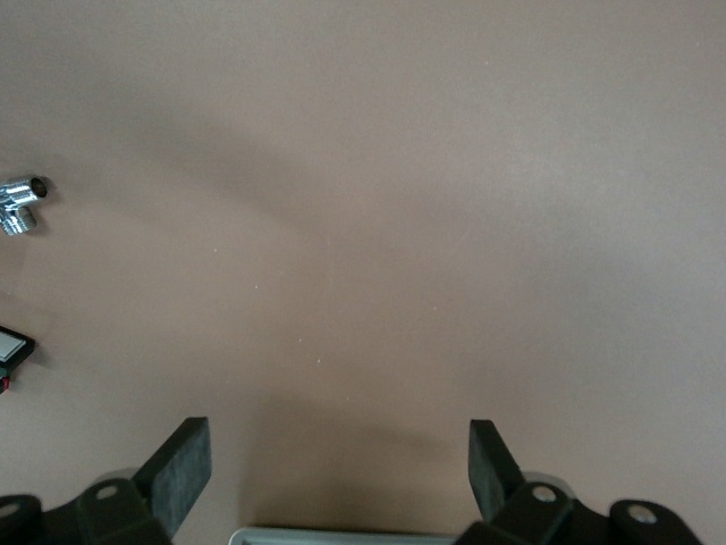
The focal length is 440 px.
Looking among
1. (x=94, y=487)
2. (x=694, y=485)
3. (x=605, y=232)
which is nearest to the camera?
(x=94, y=487)

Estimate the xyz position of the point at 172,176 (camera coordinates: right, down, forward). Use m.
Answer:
(-0.141, -0.073, 0.318)

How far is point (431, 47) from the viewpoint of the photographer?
0.287m

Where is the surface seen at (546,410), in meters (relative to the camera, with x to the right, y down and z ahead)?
(0.169, 0.125, 0.411)

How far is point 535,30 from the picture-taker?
0.932 ft

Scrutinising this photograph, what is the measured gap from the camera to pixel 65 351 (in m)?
0.375

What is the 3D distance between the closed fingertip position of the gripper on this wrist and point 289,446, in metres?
0.283

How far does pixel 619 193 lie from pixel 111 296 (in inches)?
16.02

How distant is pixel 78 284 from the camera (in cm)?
35.1

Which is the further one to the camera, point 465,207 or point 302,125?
point 465,207

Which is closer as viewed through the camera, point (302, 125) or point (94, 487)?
point (94, 487)

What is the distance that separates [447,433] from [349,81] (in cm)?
31.9

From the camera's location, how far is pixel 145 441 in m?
0.416

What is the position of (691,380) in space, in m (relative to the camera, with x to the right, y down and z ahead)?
(0.299, 0.095, 0.401)

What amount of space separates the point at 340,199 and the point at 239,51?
11.8 centimetres

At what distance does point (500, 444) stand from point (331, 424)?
1.004 feet

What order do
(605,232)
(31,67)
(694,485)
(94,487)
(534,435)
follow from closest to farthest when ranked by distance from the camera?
1. (94,487)
2. (31,67)
3. (605,232)
4. (534,435)
5. (694,485)

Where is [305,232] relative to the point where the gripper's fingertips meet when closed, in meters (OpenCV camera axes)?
(-0.036, -0.097, 0.172)

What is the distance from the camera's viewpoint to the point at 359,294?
1.177 feet

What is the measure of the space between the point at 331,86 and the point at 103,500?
268 millimetres

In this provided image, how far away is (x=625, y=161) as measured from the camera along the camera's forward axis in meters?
0.319

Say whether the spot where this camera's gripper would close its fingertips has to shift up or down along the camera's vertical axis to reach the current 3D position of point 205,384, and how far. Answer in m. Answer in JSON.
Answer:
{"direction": "down", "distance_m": 0.033}

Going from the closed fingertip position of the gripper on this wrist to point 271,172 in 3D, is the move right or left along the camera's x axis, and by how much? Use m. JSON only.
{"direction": "left", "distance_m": 0.058}

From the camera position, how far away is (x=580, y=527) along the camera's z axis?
0.325 feet

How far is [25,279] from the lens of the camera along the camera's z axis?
1.142 feet

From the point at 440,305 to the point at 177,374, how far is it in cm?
23.7

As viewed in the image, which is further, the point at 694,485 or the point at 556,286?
the point at 694,485
